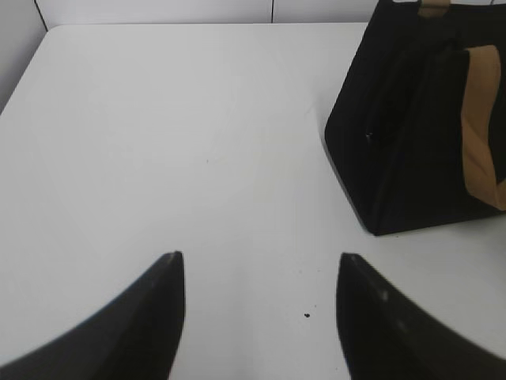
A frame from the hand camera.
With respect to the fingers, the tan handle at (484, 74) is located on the right.
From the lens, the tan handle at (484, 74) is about 12.3 inches away.
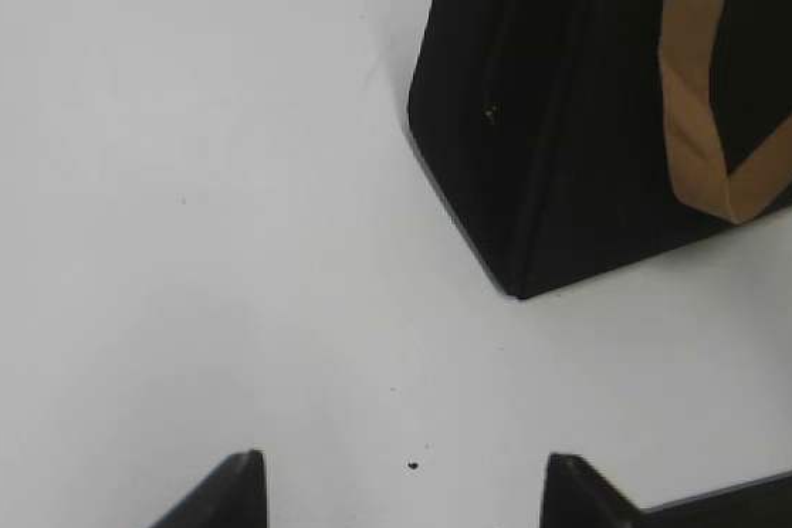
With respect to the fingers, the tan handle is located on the right.
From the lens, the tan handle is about 14.5 inches away.
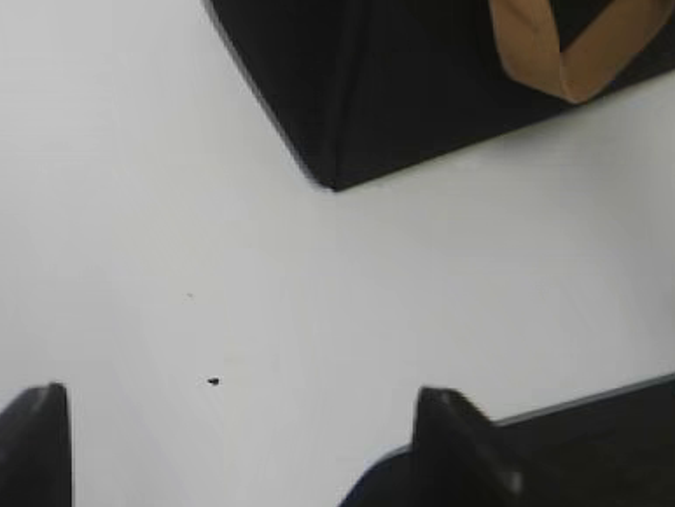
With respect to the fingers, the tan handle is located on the right.
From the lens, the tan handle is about 15.8 inches away.
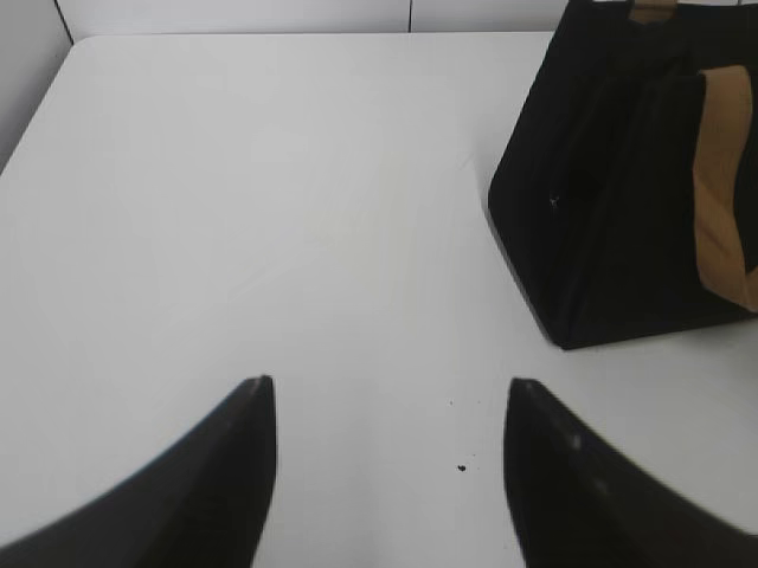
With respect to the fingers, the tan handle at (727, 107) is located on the right.
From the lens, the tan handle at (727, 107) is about 12.2 inches away.
